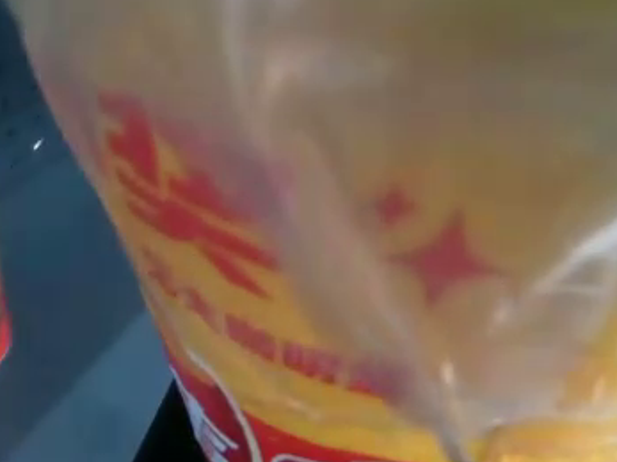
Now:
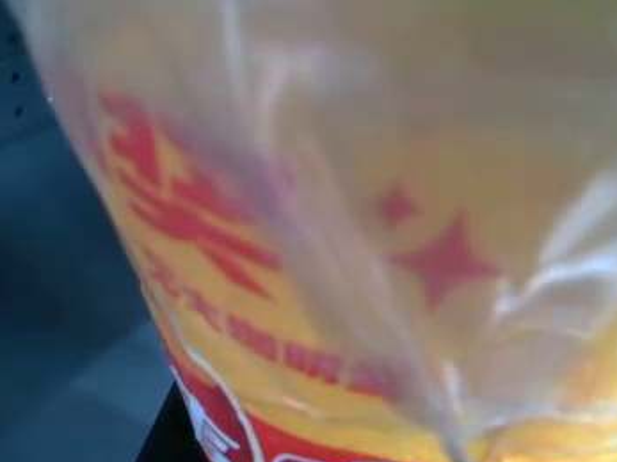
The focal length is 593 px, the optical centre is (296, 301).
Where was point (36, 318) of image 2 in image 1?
out of view
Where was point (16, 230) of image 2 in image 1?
out of view
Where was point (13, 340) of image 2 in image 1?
out of view
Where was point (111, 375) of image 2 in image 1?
out of view
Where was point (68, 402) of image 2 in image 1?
out of view
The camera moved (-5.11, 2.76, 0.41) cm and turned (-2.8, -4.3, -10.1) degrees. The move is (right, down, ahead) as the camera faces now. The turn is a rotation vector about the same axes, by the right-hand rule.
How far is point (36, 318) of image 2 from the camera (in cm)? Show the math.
In image 1: out of view, so can't triangulate
Depth ≈ 30.1 cm
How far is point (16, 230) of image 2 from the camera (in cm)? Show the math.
In image 1: out of view, so can't triangulate
Depth ≈ 33.1 cm
